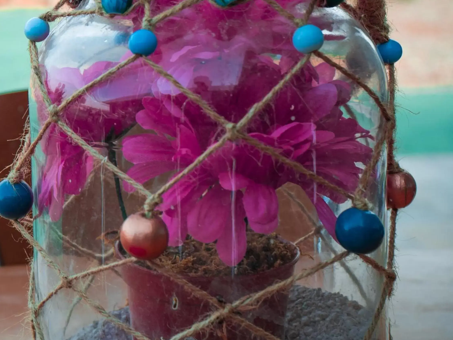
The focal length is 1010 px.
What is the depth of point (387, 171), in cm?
56.7
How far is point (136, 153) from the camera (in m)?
0.499
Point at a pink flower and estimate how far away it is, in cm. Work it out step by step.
Position in the image: (242, 162)
Endpoints: (127, 189), (355, 122)
Size in the image = √((355 − 127)² + (189 − 122)²) = 238 px
Physical size ≈ 11.5 cm
Distance = focal length × physical size / size in the image = 1010 × 11.5 / 238 = 48.8 cm
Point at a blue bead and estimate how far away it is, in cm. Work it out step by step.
Position in the image: (359, 230)
Endpoints: (336, 219), (381, 242)
Size in the image = √((381 − 336)² + (242 − 219)²) = 51 px
Physical size ≈ 2.4 cm
Distance = focal length × physical size / size in the image = 1010 × 2.4 / 51 = 47.5 cm
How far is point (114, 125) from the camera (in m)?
0.519
